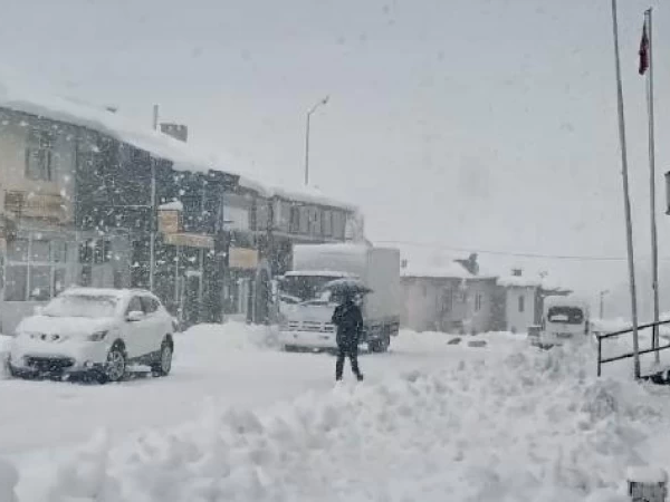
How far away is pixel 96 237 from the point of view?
37.4 m

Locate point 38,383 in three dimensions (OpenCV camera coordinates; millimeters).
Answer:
(-5162, 2304, 17903)

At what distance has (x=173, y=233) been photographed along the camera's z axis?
39013mm

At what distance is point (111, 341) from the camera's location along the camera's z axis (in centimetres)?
1822

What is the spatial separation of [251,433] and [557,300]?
32063 millimetres

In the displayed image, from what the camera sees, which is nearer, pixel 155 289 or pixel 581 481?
pixel 581 481

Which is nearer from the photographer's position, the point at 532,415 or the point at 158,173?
the point at 532,415

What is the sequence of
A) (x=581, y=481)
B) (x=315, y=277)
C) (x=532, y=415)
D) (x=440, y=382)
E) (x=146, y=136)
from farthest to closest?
(x=146, y=136) → (x=315, y=277) → (x=440, y=382) → (x=532, y=415) → (x=581, y=481)

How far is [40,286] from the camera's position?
34.2 metres

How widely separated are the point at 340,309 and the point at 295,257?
40.9 feet

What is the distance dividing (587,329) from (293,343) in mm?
15029

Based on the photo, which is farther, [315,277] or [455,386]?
[315,277]

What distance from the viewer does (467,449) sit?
422 inches

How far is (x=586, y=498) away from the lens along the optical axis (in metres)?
8.45

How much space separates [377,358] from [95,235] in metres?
13.0

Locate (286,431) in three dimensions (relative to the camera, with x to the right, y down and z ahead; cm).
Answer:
(-48, 179, 1023)

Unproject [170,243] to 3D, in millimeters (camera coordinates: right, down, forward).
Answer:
(-6537, -288, 40912)

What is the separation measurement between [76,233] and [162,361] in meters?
16.6

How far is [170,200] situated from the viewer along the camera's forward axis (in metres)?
42.7

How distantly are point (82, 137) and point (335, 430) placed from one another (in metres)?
26.6

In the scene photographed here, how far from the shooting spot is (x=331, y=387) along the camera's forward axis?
19.0 meters

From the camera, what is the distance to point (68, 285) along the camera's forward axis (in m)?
35.9

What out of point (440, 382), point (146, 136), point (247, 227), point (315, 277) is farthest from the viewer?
point (247, 227)
